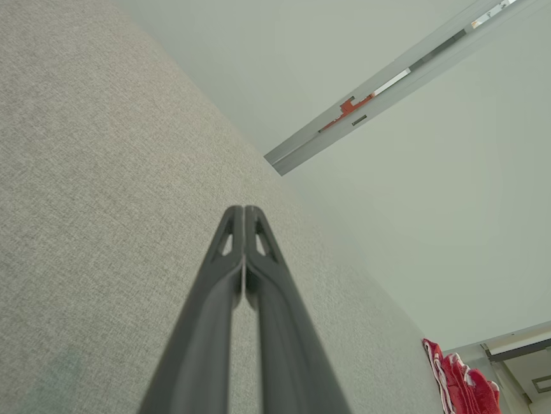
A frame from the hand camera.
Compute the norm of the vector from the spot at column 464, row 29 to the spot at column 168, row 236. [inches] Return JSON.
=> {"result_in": 27.5}
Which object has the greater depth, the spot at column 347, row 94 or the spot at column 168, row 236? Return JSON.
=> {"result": "spot at column 347, row 94"}
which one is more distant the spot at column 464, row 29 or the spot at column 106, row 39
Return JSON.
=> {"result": "spot at column 464, row 29"}
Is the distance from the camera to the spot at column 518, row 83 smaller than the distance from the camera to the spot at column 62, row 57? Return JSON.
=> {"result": false}
